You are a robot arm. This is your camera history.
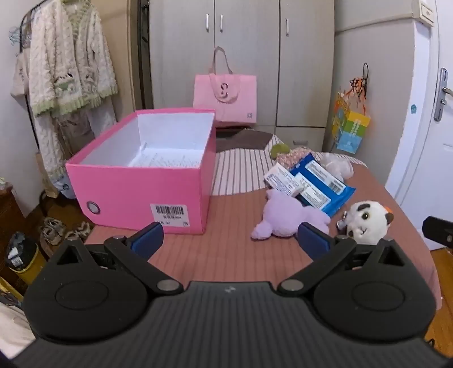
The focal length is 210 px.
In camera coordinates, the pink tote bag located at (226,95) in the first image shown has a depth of 97.0cm.
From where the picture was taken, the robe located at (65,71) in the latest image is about 65.5cm away.
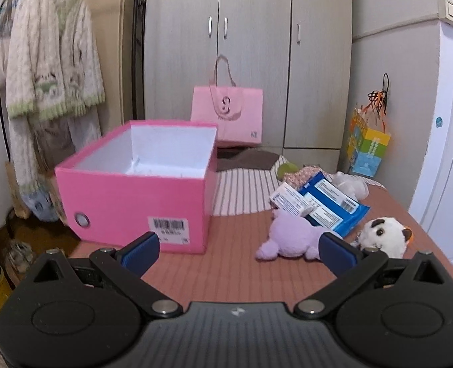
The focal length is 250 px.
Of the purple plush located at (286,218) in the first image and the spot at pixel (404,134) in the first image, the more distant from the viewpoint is the spot at pixel (404,134) in the first image.
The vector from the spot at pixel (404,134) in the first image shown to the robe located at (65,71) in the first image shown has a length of 142.1cm.
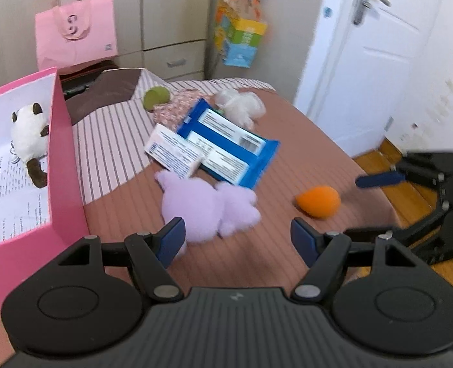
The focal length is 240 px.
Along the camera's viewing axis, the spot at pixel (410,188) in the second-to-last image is 67.7cm out.
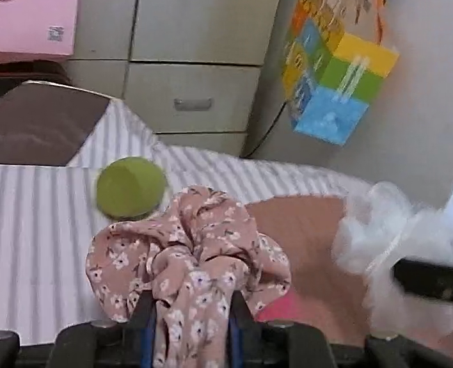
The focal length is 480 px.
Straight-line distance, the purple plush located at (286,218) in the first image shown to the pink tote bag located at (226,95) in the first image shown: 82.8cm.
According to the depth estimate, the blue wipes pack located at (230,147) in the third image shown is 29.2cm from the camera.
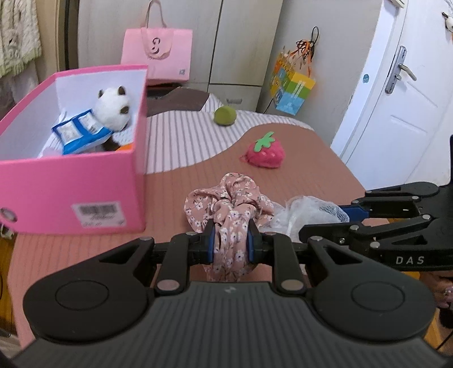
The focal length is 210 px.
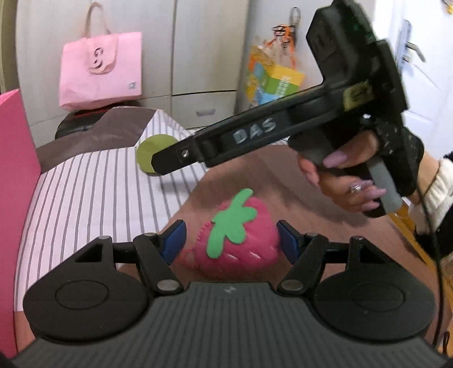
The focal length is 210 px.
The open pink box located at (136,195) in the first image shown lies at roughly 24.5cm from the camera.
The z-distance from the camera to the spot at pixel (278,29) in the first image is 89.7cm.
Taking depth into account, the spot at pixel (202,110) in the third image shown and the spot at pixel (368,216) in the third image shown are 27.0cm apart.
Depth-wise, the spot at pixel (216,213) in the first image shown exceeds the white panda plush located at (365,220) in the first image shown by 10.0cm.
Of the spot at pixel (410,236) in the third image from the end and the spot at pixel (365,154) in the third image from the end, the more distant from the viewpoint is the spot at pixel (365,154) in the third image from the end.
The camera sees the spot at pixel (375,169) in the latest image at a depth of 13.6cm.
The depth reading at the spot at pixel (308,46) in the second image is 101.7cm.
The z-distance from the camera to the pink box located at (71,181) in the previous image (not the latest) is 13.3cm.
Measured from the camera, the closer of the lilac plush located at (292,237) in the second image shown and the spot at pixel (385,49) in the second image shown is the lilac plush located at (292,237) in the second image shown.
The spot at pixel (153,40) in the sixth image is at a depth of 67.2cm.
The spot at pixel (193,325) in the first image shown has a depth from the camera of 4.3cm.
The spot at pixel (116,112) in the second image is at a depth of 120.6cm.
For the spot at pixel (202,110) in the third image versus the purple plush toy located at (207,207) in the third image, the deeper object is the spot at pixel (202,110) in the third image.
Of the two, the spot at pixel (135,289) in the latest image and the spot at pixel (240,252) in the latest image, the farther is the spot at pixel (240,252) in the latest image.
